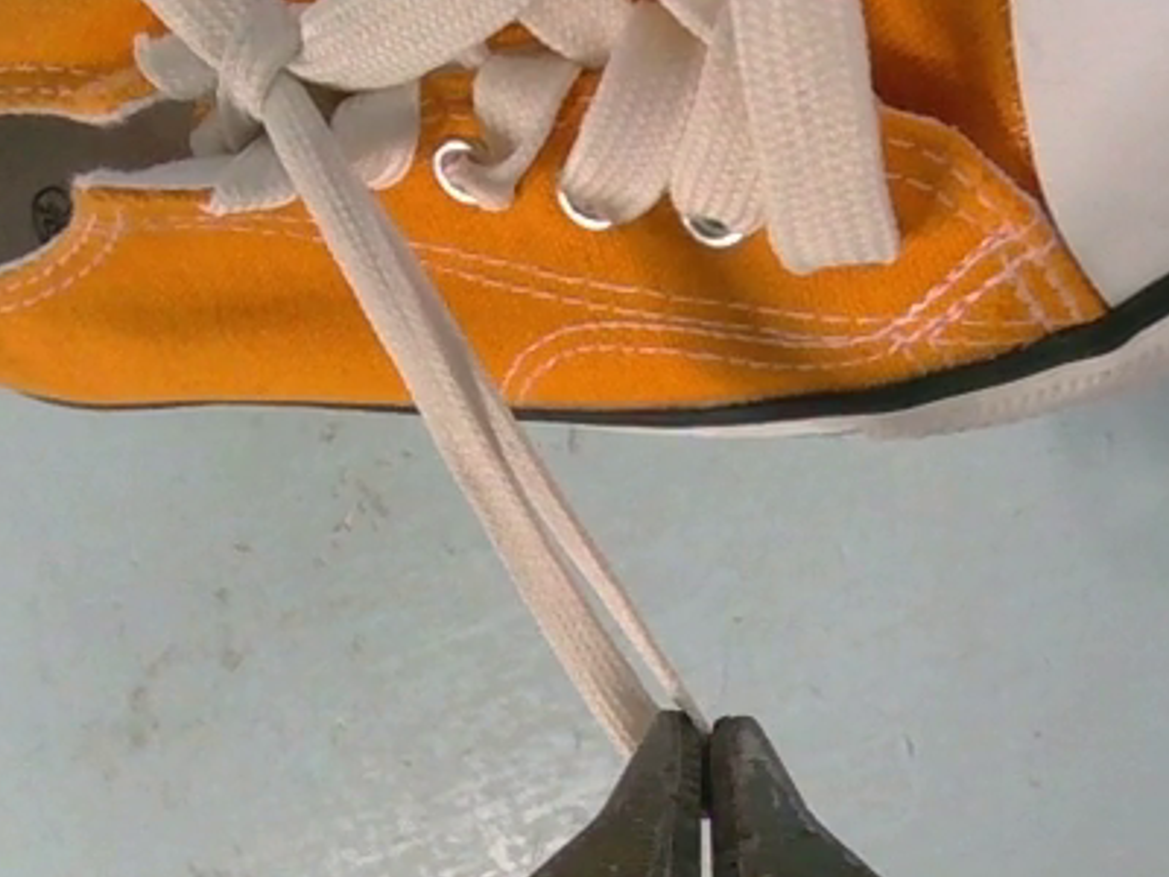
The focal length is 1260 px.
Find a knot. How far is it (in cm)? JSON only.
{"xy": [267, 48], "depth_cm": 13.8}
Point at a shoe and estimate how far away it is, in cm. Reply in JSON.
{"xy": [732, 156], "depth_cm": 13.3}
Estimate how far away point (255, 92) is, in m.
0.140
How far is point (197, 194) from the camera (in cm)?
15.9
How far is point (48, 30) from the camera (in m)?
0.166
